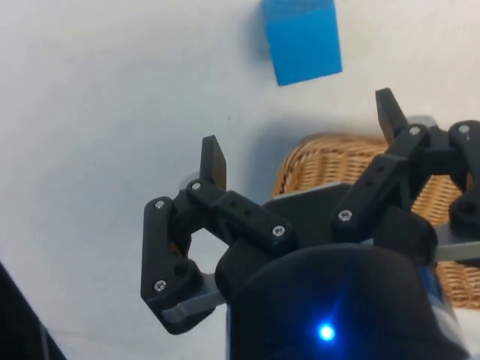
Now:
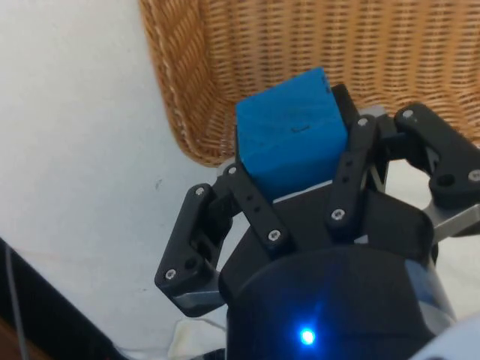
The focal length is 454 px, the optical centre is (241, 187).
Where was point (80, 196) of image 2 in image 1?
[131, 286]
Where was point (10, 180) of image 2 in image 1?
[72, 268]
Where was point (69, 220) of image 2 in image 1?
[110, 303]
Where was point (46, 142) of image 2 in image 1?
[122, 244]
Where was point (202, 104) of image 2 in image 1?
hidden
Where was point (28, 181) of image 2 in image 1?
[88, 271]
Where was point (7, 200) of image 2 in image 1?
[59, 283]
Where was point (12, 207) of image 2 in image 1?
[61, 288]
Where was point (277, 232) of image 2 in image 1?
moved
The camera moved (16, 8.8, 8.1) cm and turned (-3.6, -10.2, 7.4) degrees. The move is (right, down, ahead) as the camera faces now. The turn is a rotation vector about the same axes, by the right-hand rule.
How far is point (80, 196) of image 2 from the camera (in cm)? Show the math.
Match in image 1: (131, 286)
Lens distortion: small
Without the rotation = (131, 286) rotated by (3.6, 10.2, -7.4) degrees = (226, 262)
Shift in x = 226 − 80 = 146 px
Pixels from centre = 226 − 241 = -15 px
Depth = (focal length × move right − pixels from centre × move ahead) / shift = (454 × 16 − (-15) × 8.1) / 146 = (7264 − (-121.5)) / 146 = 7385.5 / 146 = 50.6 cm
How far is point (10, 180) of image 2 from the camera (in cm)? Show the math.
Match in image 1: (72, 268)
Lens distortion: small
Without the rotation = (72, 268) rotated by (3.6, 10.2, -7.4) degrees = (169, 251)
Shift in x = 169 − 10 = 159 px
Pixels from centre = 169 − 241 = -72 px
Depth = (focal length × move right − pixels from centre × move ahead) / shift = (454 × 16 − (-72) × 8.1) / 159 = (7264 − (-583.2)) / 159 = 7847.2 / 159 = 49.4 cm
